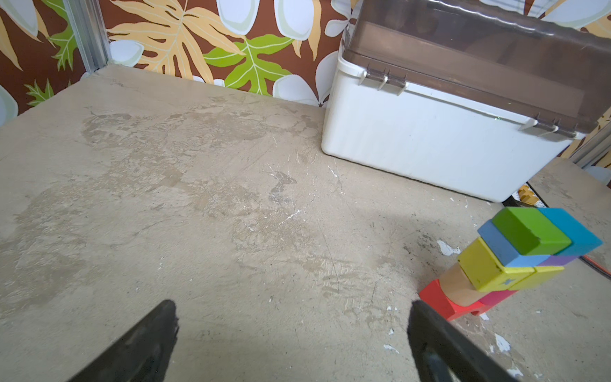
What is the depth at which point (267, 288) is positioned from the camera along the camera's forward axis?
0.216 m

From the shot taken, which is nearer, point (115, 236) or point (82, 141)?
point (115, 236)

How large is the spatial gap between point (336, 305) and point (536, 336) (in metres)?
0.209

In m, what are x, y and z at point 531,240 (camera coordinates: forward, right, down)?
(0.165, 0.148, 0.030)

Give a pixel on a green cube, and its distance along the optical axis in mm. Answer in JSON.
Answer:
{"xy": [528, 230], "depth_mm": 166}

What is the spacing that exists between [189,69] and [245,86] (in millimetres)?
124

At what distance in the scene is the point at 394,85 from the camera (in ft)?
0.947

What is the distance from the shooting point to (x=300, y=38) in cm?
46.6

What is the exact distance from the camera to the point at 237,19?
1.436ft

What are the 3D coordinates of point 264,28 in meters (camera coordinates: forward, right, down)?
(0.450, -0.081, -0.301)

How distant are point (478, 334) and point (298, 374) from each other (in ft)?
0.593

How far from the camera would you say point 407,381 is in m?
0.197

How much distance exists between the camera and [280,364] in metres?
0.181

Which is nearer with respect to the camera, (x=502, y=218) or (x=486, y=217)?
(x=502, y=218)

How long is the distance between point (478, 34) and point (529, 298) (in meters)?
0.285

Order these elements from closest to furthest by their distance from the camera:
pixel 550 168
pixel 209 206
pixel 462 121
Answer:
1. pixel 209 206
2. pixel 462 121
3. pixel 550 168

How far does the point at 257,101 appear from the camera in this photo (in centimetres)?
46.5

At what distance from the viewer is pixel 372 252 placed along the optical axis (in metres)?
0.275

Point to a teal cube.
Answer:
[572,229]
